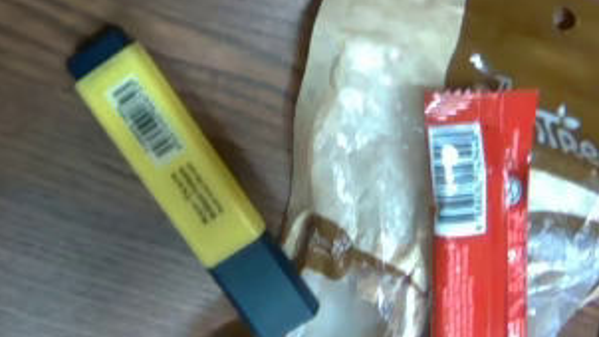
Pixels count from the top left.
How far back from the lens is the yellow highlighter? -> Around 20.7 cm
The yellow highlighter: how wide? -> Around 2.5 cm
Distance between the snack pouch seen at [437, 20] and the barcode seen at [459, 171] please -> Around 4.9 cm
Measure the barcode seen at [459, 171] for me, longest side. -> Around 3.3 cm
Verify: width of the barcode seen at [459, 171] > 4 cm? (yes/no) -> No
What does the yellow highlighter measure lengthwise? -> Around 11.7 cm
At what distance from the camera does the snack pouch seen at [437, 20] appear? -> Around 20.5 cm
